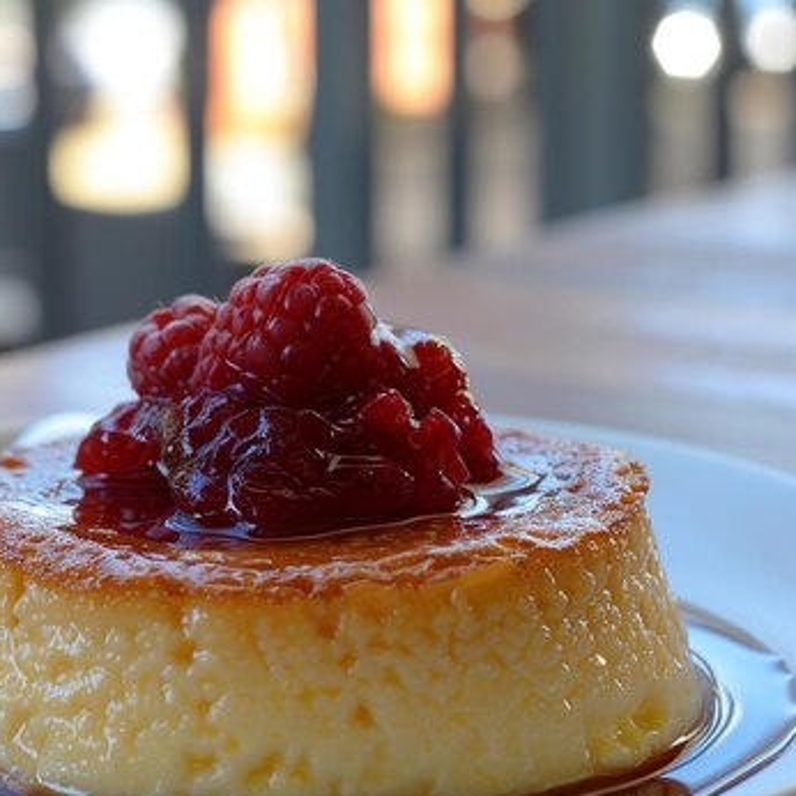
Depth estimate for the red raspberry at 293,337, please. I'd say 31.6 centimeters.
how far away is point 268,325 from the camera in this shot Point 268,325 sits about 31.9 centimeters away.
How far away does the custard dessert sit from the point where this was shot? The camera is 30.0 centimeters from the custard dessert.
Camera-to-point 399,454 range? It's roughly 31.7 centimeters from the lens.
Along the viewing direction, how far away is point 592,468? 34.2 centimeters from the camera.
